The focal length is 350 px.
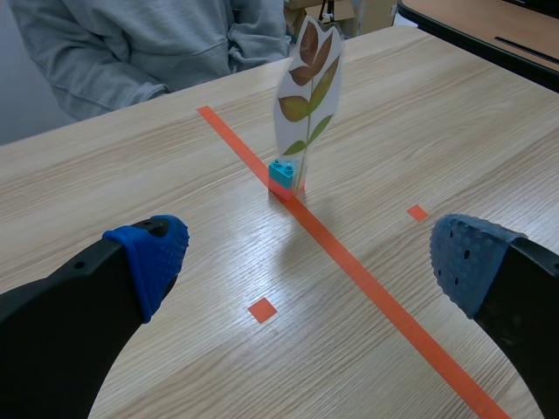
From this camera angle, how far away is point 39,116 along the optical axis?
85.0 cm

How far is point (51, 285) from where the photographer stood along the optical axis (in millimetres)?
66

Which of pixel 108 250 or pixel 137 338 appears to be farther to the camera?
pixel 137 338

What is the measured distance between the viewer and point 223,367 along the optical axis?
0.286 meters

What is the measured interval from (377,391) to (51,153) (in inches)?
18.93

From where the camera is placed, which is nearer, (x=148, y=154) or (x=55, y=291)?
(x=55, y=291)

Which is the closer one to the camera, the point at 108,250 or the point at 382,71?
the point at 108,250

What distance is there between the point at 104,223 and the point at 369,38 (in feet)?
2.057

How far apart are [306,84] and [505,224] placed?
0.289 m

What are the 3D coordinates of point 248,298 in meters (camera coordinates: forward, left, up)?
(0.328, 0.032, -0.078)

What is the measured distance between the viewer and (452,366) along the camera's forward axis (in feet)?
0.957

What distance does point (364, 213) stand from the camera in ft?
1.318

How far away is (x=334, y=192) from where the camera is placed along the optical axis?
16.61 inches

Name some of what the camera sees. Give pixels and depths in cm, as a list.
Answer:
- table [175,157]: 45.5 cm

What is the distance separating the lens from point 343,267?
0.352 meters

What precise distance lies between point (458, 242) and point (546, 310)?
1.04 inches

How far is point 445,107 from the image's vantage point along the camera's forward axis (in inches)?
21.71

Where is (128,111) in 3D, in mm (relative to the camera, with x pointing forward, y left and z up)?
(517, 233, 160)
